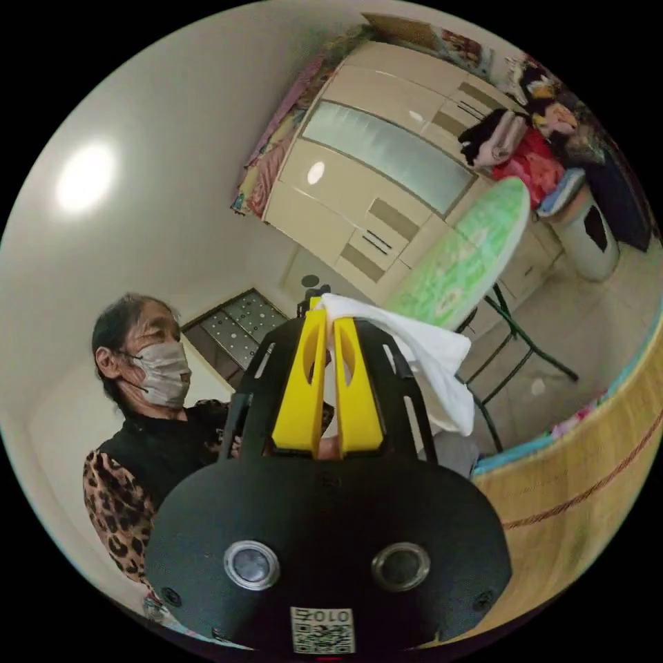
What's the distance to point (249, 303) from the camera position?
I'd estimate 9.2 feet.
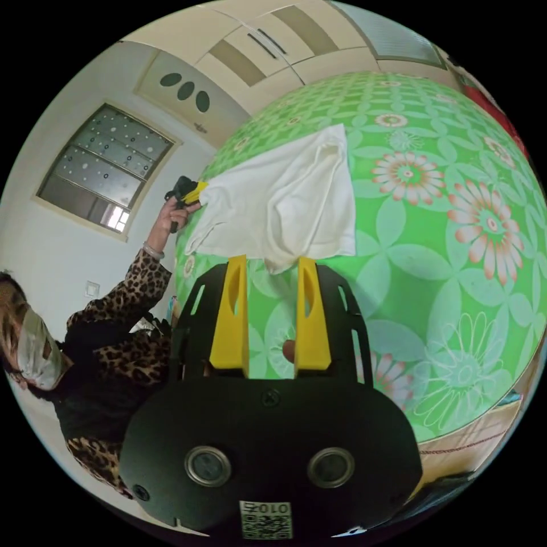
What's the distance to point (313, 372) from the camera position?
I'd estimate 0.2 feet.
